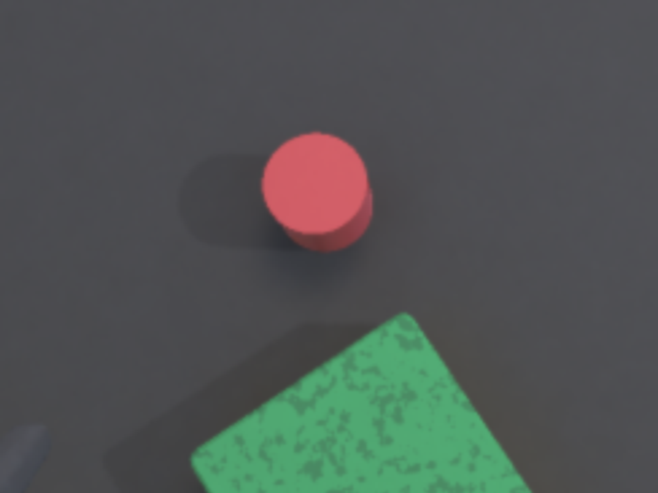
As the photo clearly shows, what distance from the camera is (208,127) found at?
0.271 m

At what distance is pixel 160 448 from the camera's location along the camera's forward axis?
0.834 feet

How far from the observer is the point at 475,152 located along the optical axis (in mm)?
261

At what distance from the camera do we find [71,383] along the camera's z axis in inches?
10.26

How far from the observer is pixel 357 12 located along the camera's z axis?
0.273 meters

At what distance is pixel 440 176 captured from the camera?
260mm

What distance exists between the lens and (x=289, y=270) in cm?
26.0

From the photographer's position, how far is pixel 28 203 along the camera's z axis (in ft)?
0.893
